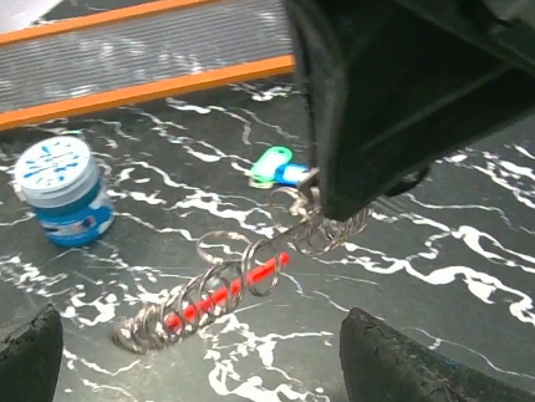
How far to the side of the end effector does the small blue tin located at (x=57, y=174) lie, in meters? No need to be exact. Left 0.11 m
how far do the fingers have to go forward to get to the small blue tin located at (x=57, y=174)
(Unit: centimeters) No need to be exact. About 23 cm
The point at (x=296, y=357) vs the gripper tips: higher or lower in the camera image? Lower
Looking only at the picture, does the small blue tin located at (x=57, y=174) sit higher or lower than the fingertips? Higher
